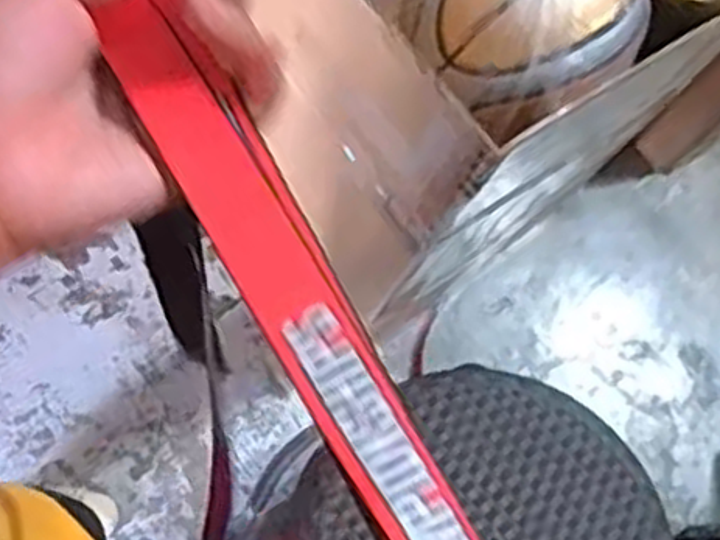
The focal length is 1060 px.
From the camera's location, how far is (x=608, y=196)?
60.38 inches

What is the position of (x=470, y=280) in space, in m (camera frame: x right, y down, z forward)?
(0.143, 0.015, 1.467)

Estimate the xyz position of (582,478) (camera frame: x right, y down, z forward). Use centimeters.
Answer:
(18.3, 17.6, 93.7)

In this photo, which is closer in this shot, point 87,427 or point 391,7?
point 391,7

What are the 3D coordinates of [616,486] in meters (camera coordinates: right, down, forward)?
(0.210, 0.181, 0.938)

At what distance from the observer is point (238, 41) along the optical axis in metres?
0.33

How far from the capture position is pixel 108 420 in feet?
4.30

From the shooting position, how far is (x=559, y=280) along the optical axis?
1492mm

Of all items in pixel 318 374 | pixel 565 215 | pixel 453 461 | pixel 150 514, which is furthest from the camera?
pixel 565 215

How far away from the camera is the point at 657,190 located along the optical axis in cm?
153.5

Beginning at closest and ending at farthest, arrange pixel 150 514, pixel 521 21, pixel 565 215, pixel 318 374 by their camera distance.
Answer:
pixel 318 374
pixel 521 21
pixel 150 514
pixel 565 215

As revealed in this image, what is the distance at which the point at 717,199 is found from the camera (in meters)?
1.54

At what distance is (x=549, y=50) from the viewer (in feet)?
2.50

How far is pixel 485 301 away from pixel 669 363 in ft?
0.81

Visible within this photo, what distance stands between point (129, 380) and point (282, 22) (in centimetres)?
67.6

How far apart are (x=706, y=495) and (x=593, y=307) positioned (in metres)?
0.27

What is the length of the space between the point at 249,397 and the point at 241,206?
101.8cm

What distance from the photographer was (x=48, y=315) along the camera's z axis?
4.363ft

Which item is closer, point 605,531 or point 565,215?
point 605,531

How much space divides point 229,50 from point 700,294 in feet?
4.17

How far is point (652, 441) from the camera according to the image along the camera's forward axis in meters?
1.43

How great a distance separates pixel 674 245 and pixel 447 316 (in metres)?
0.33

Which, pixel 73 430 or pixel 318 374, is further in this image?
pixel 73 430
